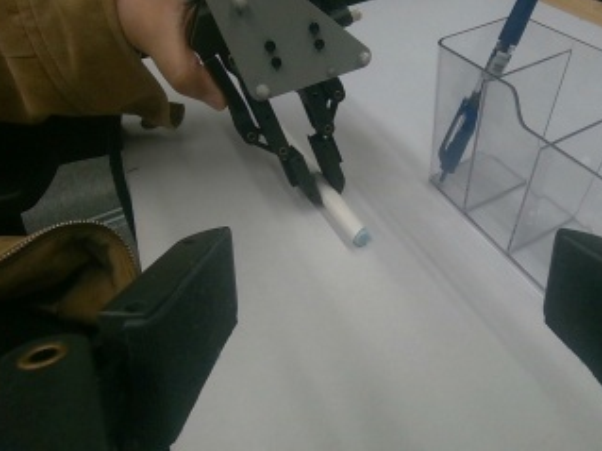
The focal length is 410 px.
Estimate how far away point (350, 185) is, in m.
0.30
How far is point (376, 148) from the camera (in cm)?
33.2
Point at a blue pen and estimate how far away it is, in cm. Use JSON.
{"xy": [461, 133], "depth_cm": 23.7}
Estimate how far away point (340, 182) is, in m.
0.29
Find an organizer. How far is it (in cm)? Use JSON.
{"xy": [593, 140], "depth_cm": 20.8}
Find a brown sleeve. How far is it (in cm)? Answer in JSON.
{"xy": [44, 61], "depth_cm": 25.5}
